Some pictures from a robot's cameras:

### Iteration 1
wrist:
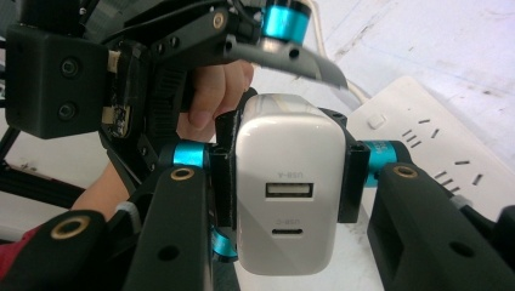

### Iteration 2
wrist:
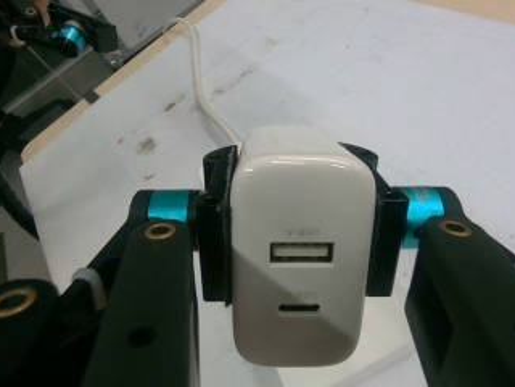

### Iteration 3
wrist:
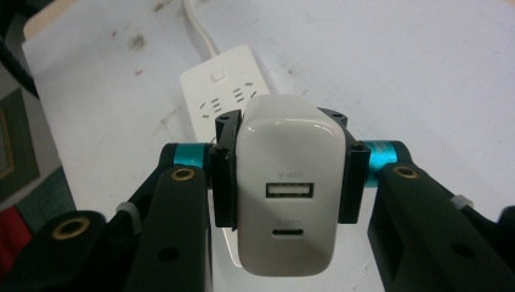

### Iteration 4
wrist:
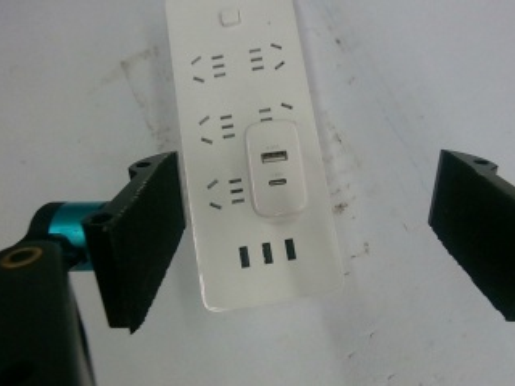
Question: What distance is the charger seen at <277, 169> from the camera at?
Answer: 217 millimetres

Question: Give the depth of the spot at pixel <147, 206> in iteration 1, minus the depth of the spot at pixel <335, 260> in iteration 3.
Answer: -147 millimetres

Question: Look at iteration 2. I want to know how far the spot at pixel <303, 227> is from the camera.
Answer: 82 millimetres

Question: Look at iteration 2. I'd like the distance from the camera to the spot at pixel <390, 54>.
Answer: 365 millimetres

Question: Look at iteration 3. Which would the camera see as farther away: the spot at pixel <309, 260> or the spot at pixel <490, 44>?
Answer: the spot at pixel <490, 44>

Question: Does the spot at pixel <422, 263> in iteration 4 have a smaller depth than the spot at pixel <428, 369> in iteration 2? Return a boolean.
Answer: false

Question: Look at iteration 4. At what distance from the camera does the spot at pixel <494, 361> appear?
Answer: 213 millimetres

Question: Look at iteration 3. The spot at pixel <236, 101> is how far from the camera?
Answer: 269 millimetres

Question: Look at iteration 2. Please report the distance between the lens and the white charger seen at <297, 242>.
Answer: 84 millimetres

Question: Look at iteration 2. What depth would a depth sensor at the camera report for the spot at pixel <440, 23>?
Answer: 363 millimetres

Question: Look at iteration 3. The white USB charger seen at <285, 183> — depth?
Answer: 83 millimetres

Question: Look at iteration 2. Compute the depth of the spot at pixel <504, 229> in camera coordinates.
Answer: 234 millimetres

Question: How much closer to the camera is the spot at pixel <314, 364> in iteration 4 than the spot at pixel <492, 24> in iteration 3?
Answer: 36 millimetres

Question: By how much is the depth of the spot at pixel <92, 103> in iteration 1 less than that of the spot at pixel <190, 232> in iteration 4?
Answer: 109 millimetres

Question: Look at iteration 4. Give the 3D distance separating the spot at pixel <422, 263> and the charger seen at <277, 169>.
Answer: 116 millimetres

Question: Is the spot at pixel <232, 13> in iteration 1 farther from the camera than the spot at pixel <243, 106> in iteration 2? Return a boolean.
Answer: false

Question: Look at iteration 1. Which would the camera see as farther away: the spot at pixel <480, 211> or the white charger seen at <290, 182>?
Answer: the spot at pixel <480, 211>

